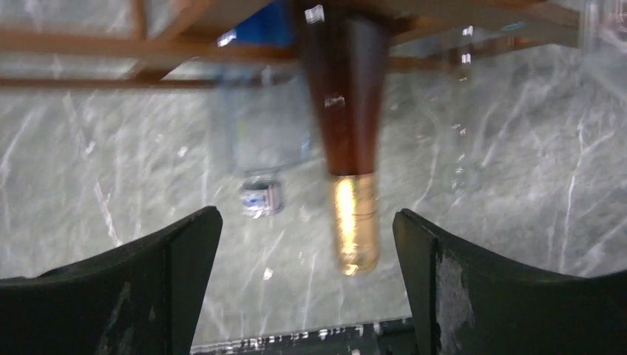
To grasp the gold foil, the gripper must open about 2.5 centimeters.
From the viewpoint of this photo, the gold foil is 17.9 centimeters away.
